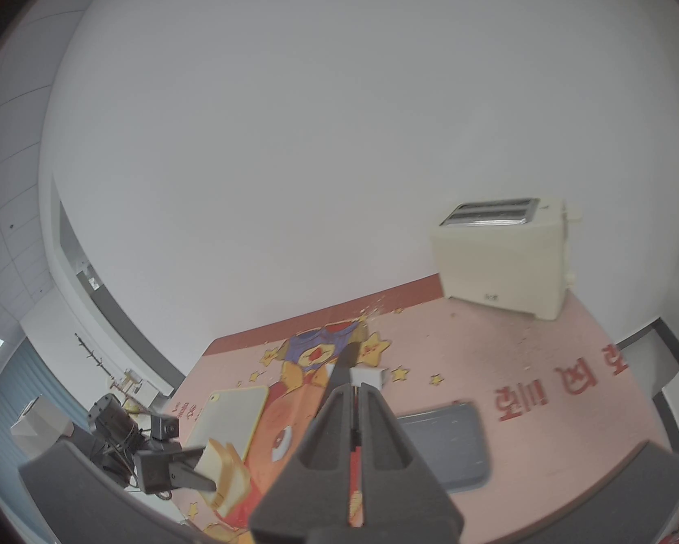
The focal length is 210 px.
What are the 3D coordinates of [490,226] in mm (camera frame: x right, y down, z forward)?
(216, -68, 258)

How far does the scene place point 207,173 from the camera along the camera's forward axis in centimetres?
49.2

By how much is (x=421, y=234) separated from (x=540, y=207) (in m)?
0.253

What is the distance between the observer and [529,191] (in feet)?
1.090

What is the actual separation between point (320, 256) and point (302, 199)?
14.8 cm

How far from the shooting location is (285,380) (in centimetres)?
44.4

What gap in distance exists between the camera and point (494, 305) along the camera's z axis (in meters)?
0.312

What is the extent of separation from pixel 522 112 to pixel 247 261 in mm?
767

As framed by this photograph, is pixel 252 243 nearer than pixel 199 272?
Yes

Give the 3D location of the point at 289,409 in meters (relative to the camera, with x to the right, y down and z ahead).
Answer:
(-0.102, 0.267, 0.364)

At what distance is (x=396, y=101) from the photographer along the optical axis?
1.081 feet

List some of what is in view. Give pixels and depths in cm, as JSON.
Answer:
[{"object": "pale cutting board", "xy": [229, 418], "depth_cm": 40.6}, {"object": "cream toaster", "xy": [504, 251], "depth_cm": 25.0}]

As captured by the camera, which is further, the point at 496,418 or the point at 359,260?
the point at 359,260

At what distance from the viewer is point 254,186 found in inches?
19.11

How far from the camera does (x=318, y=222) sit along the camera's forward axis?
1.629 feet

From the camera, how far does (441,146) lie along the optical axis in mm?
351

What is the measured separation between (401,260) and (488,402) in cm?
35.4

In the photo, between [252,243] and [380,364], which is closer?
[380,364]
